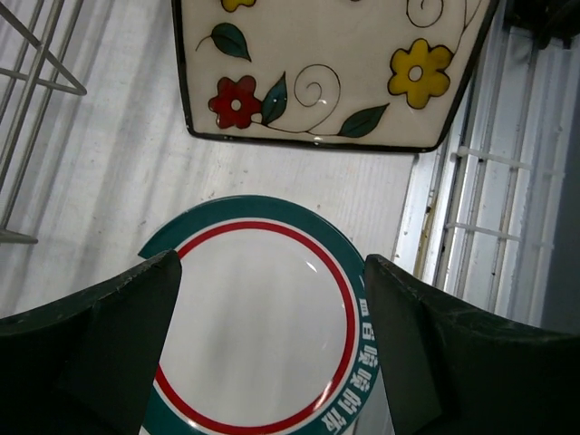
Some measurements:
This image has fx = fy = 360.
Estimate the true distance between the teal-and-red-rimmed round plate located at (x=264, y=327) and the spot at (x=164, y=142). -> roughly 168mm
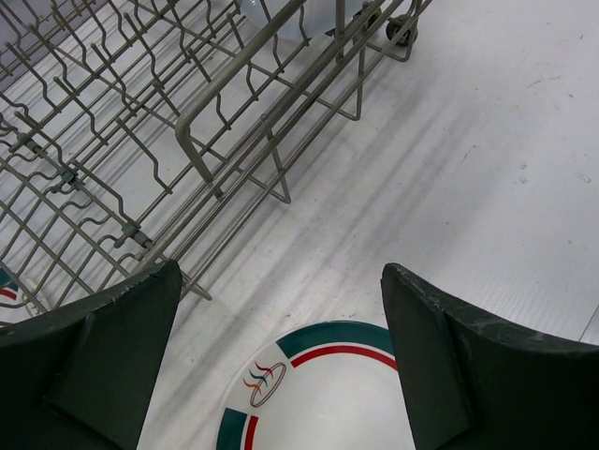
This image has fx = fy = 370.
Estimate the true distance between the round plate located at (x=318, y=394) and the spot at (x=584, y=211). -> roughly 288mm
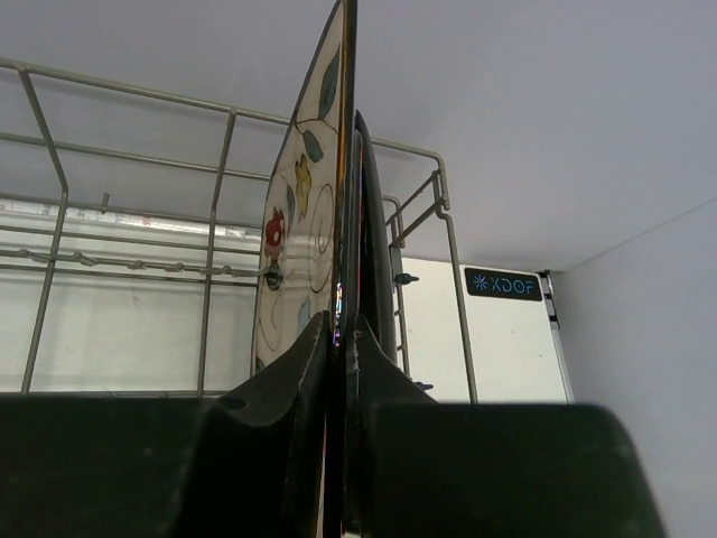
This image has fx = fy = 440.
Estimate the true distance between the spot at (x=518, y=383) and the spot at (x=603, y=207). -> roughly 203mm
